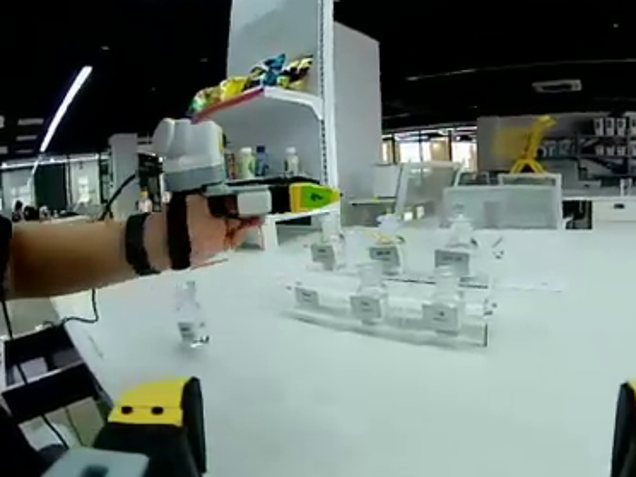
**Along the viewing direction, how far away is the spot at pixel (327, 404)?**
13.6 in

**what is distance of the spot at pixel (217, 197) to the camera**
13.8 in

**Check which of the spot at pixel (305, 370) and the spot at pixel (318, 31) is farther from the camera.**
The spot at pixel (318, 31)

**What distance separates the spot at pixel (243, 303) from the camera?**
27.1 in

**How far away does the spot at pixel (329, 154) sit from the point where this was shot?**
54.7 in

